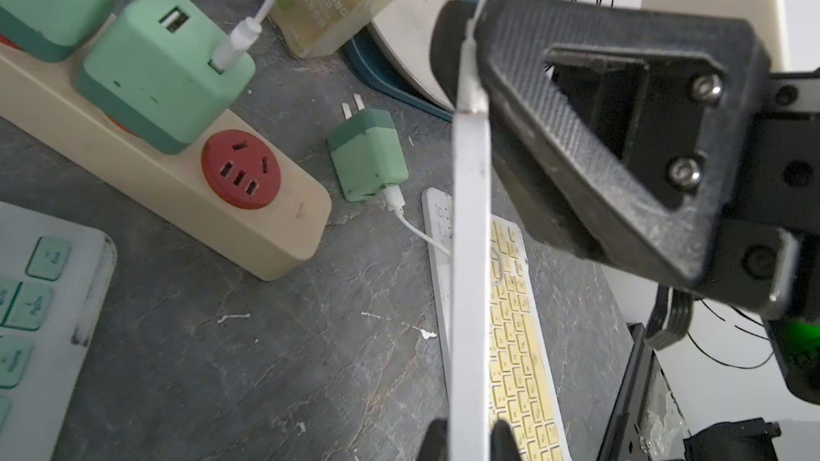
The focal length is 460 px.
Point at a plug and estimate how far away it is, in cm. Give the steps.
Location: (148, 77)
Opposite edges: (120, 124), (209, 19)
Span in the image = √((209 − 120)² + (124 − 19)²) = 138 px
Real span ≈ 5.0 cm
Depth = focal length × real span / span in the image = 460 × 5.0 / 138 = 16.7 cm
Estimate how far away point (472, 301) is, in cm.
7.7
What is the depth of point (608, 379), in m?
0.529
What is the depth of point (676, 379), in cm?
69.9
